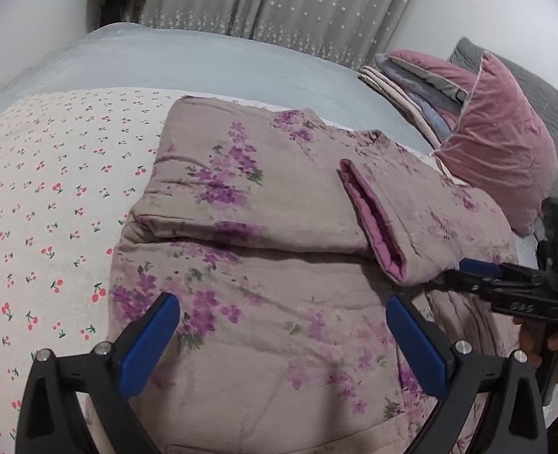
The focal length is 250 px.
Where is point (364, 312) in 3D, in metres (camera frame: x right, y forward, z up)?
(0.065, 0.171, -0.065)

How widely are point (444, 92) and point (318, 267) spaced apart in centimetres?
82.7

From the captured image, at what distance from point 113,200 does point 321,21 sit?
7.784ft

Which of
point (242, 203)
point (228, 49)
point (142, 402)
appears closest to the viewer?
point (142, 402)

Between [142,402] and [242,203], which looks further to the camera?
[242,203]

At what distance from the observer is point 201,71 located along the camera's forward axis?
0.476 meters

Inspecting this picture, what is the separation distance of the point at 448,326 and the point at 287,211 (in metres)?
0.197

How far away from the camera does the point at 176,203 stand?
6.67 inches

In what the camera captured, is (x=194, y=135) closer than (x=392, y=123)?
Yes

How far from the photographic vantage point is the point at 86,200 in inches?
7.53

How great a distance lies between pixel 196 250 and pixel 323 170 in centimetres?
17.5

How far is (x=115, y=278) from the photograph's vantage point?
14.1 centimetres

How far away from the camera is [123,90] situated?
344mm

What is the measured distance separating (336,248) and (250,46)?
0.994 metres

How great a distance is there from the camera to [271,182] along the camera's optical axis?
0.728ft

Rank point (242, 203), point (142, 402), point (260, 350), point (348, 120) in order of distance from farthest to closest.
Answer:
point (348, 120) → point (242, 203) → point (260, 350) → point (142, 402)

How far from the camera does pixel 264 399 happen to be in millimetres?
113

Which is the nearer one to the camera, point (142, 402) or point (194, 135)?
point (142, 402)

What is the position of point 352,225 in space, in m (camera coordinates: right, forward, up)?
(0.066, 0.213, 0.001)

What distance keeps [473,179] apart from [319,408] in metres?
0.694

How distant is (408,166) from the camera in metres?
0.399

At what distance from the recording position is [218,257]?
0.167 m

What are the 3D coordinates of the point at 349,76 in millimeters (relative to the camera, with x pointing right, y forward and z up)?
(335, 980, 717)
